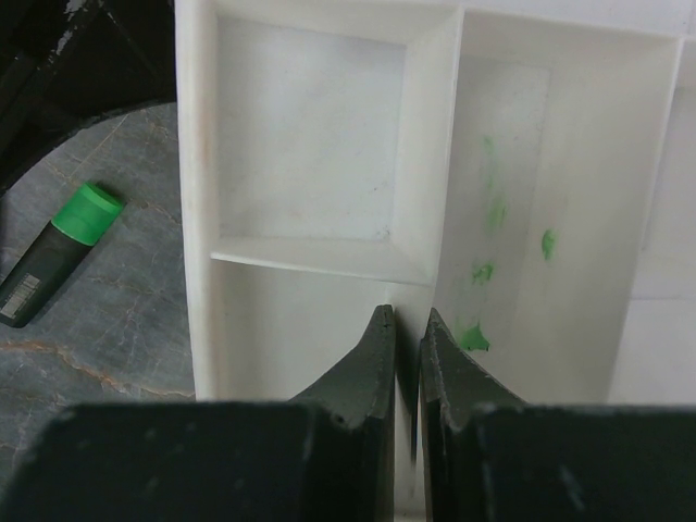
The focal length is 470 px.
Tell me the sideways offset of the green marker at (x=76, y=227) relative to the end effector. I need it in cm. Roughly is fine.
21 to the left

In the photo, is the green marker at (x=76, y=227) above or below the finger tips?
above

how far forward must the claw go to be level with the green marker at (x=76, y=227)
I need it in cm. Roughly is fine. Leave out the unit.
12

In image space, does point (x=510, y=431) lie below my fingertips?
yes

